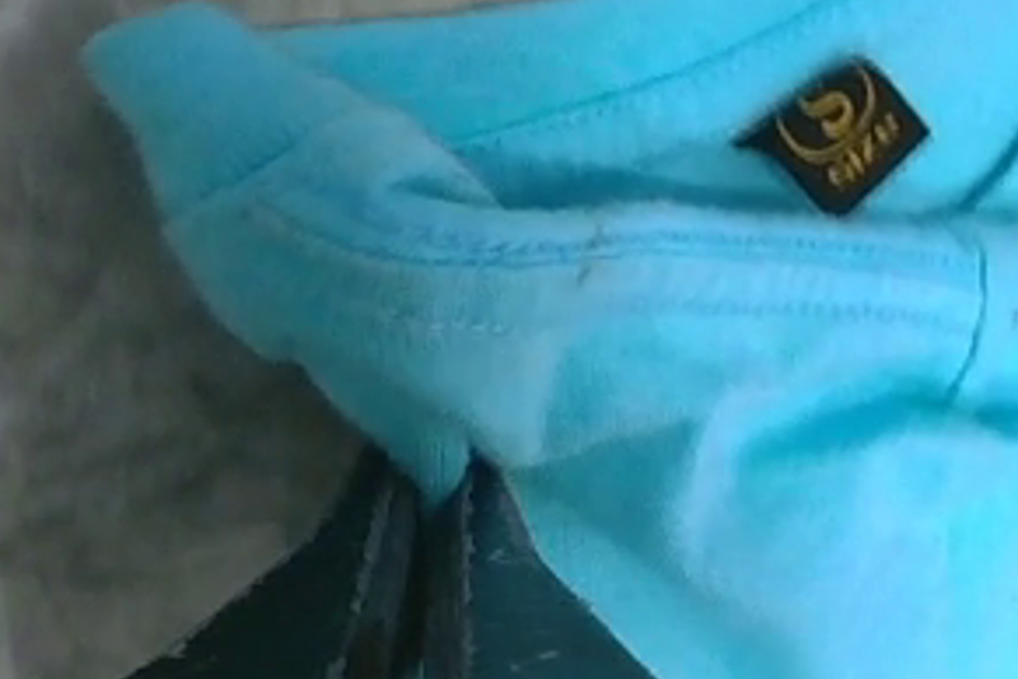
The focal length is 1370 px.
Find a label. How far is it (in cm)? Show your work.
Location: (837, 131)
Opposite edges: (791, 176), (894, 86)
Apparent size = sqrt((894 - 791)^2 + (176 - 86)^2) = 137 px
Real size: about 1.7 cm
Depth = focal length * real size / apparent size = 1370 * 1.7 / 137 = 17.0 cm
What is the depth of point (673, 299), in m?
0.15
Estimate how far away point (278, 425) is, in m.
0.15
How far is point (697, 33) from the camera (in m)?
0.15
